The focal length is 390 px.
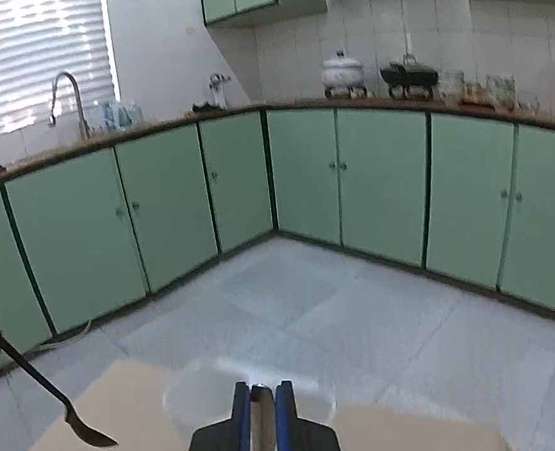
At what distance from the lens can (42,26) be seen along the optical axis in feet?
5.237

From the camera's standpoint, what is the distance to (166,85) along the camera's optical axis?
7.251 feet

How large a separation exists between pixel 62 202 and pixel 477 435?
151.9 centimetres

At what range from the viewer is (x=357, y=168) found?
1800mm

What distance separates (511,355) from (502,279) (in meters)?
0.375

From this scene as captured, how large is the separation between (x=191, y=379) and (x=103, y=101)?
201.4 centimetres

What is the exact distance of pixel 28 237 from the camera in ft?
4.252

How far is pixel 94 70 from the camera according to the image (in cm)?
187.3

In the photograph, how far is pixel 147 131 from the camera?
1600 mm

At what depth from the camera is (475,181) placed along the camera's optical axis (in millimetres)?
1408

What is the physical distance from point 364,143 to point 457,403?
1166 millimetres

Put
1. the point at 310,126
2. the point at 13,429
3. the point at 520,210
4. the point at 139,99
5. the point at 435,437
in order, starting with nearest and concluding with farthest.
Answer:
the point at 435,437 → the point at 13,429 → the point at 520,210 → the point at 310,126 → the point at 139,99

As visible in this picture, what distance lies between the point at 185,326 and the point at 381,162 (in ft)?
3.648

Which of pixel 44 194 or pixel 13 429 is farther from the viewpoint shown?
pixel 44 194

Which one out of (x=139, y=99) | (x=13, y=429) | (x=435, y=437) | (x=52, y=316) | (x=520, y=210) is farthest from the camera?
(x=139, y=99)

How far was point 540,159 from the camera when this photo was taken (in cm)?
118.2

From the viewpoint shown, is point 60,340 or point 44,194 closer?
point 44,194

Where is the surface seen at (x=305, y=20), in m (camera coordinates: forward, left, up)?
(2.330, -0.190, 1.371)

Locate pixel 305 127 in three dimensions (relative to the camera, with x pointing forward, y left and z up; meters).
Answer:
(1.943, -0.141, 0.503)

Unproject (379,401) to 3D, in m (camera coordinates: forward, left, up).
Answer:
(1.055, -0.313, -0.516)

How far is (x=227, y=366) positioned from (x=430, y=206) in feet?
4.711

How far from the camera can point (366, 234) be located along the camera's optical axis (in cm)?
188.8

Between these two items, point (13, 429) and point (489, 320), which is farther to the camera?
point (489, 320)
